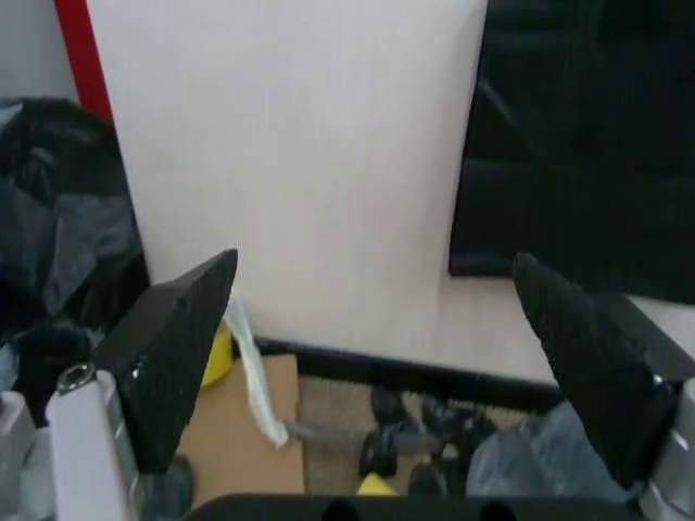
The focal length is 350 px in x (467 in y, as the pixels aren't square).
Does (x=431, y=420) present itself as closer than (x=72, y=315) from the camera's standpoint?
No

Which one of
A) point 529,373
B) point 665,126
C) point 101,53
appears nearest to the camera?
point 665,126

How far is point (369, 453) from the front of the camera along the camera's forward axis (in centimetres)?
48.6

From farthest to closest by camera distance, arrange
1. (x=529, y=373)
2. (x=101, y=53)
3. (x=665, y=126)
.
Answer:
1. (x=529, y=373)
2. (x=101, y=53)
3. (x=665, y=126)

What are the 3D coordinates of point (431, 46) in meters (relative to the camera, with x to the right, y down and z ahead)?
(0.092, -0.176, 0.383)

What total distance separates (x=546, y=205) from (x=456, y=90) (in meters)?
0.144

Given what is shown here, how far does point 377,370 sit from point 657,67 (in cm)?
44.5

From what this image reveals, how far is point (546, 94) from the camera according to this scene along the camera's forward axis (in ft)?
1.190

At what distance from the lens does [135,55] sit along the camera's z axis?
0.424m

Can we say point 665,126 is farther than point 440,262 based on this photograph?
No

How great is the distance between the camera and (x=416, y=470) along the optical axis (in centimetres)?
49.5

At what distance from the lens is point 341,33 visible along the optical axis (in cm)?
38.8

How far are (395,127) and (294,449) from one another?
331mm

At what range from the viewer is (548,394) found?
561 mm

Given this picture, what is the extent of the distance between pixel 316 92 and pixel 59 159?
38.7 cm

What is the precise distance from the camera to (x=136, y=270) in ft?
1.760

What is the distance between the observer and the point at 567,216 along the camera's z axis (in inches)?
16.03

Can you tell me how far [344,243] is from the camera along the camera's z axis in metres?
0.494

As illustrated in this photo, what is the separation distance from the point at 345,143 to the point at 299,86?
7.5 cm

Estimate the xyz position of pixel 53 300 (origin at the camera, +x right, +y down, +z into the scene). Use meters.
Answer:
(-0.342, 0.034, 0.405)

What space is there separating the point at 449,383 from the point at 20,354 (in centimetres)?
56.1

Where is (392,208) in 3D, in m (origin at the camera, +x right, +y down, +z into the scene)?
(0.060, -0.052, 0.465)
